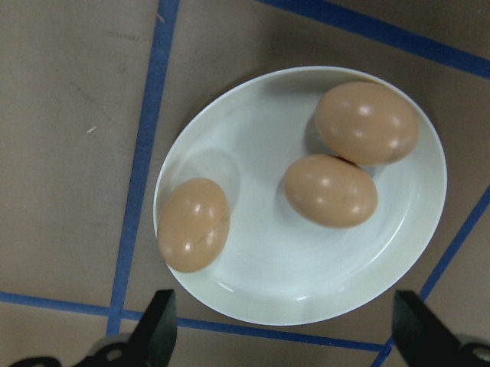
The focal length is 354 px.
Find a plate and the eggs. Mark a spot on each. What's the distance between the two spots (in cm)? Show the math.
Plate: pixel (397, 252), depth ≈ 25.4 cm
Eggs: pixel (331, 190), depth ≈ 18.9 cm
Gap in the image plane ≈ 7.7 cm
Depth gap = 25.4 − 18.9 = 6.5 cm
Distance = √(gap in the image plane² + depth gap²) = √(7.7² + 6.5²) = 10.1 cm
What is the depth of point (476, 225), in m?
0.26
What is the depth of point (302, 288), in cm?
27.2
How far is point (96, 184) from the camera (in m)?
0.22
